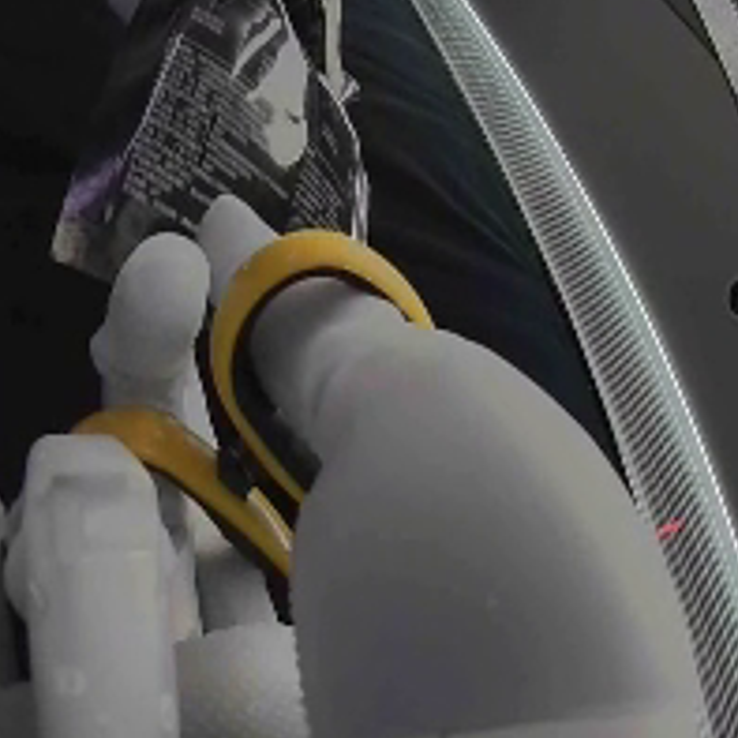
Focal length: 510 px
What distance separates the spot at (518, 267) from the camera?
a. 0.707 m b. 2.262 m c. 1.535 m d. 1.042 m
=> c. 1.535 m
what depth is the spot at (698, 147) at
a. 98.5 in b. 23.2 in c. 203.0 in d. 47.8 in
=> d. 47.8 in
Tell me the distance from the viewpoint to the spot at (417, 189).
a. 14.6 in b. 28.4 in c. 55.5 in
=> c. 55.5 in
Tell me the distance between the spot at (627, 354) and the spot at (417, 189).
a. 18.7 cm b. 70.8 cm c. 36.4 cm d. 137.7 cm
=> b. 70.8 cm
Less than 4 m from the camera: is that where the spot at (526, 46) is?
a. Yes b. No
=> a. Yes
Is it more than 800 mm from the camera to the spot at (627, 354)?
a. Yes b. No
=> a. Yes
